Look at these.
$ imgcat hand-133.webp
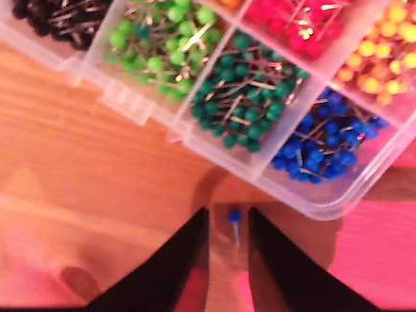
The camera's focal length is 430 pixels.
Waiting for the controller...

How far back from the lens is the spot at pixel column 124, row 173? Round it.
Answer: 5 inches
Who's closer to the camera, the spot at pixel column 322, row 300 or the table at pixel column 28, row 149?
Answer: the spot at pixel column 322, row 300
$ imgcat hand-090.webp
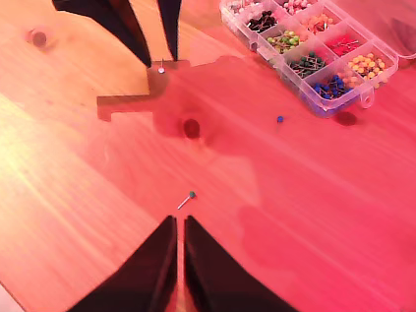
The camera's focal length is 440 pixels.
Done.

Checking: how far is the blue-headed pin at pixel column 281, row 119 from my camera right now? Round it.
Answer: 12 inches
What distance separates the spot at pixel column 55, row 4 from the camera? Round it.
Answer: 10 inches
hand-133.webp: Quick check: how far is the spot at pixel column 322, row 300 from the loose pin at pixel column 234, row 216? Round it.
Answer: 2 inches
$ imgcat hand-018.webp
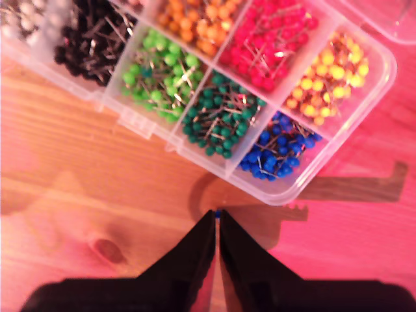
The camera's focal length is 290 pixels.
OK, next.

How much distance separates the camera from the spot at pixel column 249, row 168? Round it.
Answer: 5 inches
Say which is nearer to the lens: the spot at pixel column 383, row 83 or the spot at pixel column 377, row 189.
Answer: the spot at pixel column 383, row 83
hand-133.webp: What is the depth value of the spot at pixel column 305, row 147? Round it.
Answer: 5 inches
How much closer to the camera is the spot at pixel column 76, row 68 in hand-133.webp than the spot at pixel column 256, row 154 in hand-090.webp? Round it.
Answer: 7 inches
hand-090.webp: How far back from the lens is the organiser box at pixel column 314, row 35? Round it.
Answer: 12 inches
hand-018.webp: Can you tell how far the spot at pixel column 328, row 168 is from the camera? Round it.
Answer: 5 inches
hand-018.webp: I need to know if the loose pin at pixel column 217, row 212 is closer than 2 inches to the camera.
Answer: no
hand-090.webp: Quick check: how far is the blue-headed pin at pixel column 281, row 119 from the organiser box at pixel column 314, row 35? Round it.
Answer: 3 inches
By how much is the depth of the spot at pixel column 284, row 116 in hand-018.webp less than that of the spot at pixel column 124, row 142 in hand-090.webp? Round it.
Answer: 7 inches
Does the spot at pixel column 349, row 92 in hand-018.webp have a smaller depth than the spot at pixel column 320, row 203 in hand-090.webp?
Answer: yes
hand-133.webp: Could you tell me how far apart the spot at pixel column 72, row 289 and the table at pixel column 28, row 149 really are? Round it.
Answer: 2 inches
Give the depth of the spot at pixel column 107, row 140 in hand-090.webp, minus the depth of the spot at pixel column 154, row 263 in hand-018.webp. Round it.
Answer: 8 inches
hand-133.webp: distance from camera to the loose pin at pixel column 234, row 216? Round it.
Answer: 5 inches
